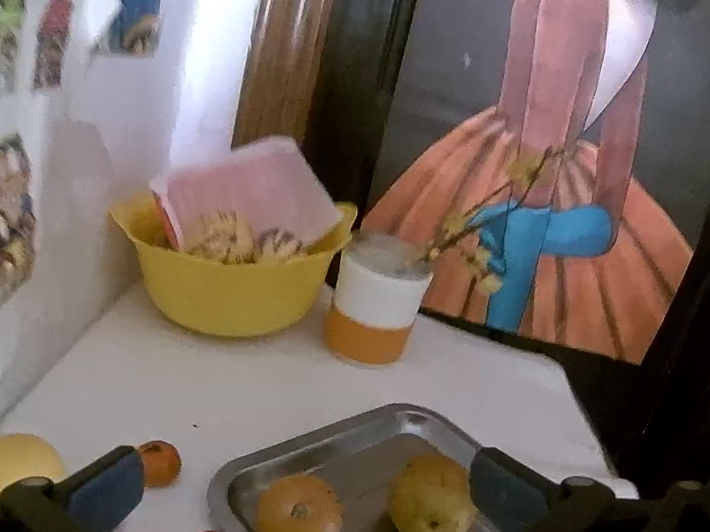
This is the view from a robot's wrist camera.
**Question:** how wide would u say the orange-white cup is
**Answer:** Probably around 75 mm.

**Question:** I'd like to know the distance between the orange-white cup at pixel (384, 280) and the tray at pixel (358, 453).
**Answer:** roughly 146 mm

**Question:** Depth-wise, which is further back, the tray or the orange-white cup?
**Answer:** The orange-white cup is deeper.

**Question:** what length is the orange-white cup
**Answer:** I'd put the orange-white cup at 116 mm.

